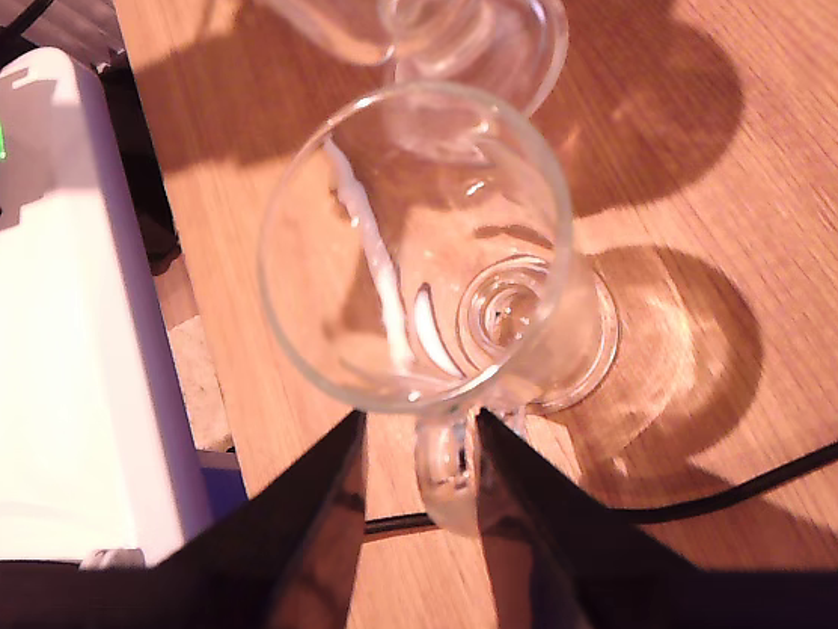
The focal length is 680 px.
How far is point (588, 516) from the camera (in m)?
0.09
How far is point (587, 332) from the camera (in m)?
0.22
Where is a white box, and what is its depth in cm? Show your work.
Position in the image: (55, 314)
Opposite edges: (61, 51), (64, 560)
Size in pixels = √((64 - 61)² + (560 - 51)²) = 509 px
Actual size ≈ 24.2 cm
Distance = focal length × actual size / size in pixels = 680 × 24.2 / 509 = 32.3 cm
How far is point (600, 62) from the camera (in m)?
0.24
